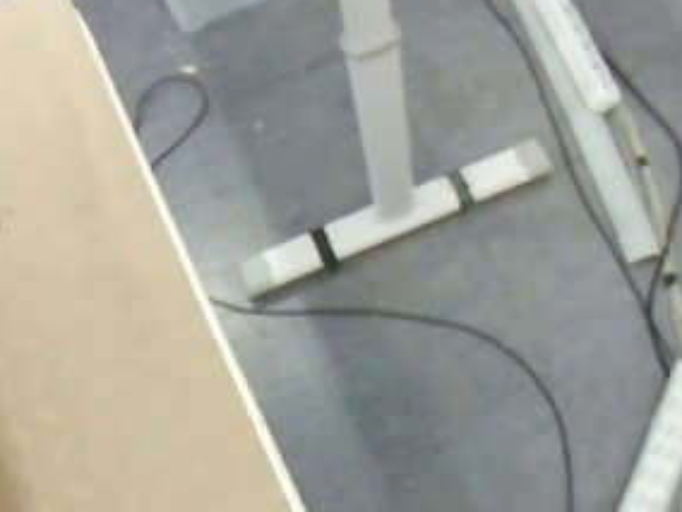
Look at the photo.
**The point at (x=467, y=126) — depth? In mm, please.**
Roughly 1418 mm.

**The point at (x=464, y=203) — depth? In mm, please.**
Roughly 1335 mm.

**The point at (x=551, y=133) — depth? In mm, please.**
Roughly 1392 mm.

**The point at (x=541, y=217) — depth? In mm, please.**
Roughly 1332 mm.

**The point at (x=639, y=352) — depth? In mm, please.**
Roughly 1224 mm.

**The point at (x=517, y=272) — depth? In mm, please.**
Roughly 1299 mm.

